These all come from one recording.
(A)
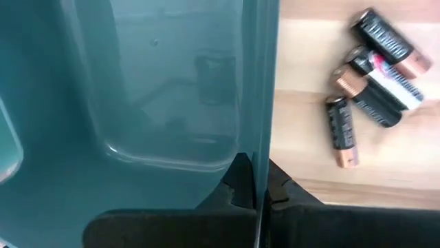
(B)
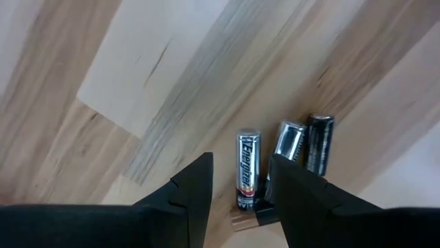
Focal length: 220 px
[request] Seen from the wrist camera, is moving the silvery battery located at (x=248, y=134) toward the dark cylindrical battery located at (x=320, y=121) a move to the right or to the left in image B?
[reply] right
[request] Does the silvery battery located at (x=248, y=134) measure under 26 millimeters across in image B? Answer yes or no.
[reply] yes
